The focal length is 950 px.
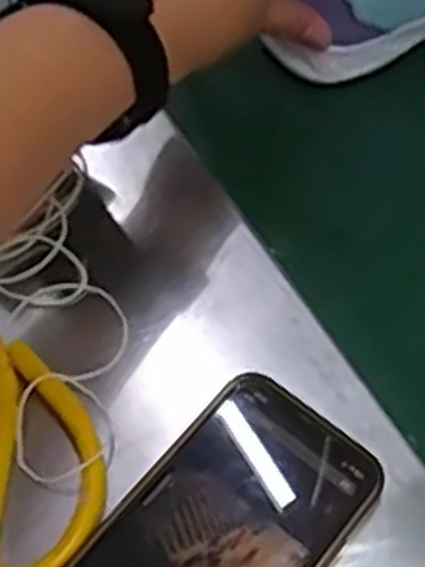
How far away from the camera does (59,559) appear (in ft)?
1.194

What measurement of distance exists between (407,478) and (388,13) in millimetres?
244

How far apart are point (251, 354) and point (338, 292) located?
0.292 feet

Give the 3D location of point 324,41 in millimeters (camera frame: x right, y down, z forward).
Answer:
(57, -121, 492)

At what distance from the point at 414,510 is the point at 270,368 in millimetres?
85

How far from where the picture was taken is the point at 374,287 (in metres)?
0.477

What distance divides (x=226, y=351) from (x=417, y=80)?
8.01 inches

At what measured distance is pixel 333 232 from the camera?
48.6 cm

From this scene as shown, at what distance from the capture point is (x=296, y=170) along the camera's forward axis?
503mm

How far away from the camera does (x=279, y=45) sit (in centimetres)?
50.3

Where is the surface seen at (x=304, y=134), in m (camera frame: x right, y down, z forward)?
(0.049, -0.077, 0.510)

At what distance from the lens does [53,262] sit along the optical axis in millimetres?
445

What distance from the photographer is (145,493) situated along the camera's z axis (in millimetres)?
370

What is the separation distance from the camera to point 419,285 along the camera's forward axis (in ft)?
1.570

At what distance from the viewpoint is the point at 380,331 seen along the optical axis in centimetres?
47.3

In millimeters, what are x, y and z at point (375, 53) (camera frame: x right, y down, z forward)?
(87, -120, 510)

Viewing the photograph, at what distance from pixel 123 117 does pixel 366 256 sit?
157 millimetres

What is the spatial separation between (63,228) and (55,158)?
0.106 m
